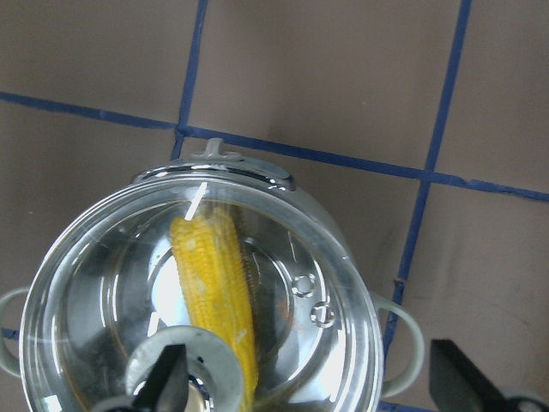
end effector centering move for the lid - 6.8 cm to the left, 0.1 cm up.
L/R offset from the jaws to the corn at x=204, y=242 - 6.6 cm to the left.
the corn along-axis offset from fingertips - 14.3 cm.
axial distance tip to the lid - 14.3 cm.
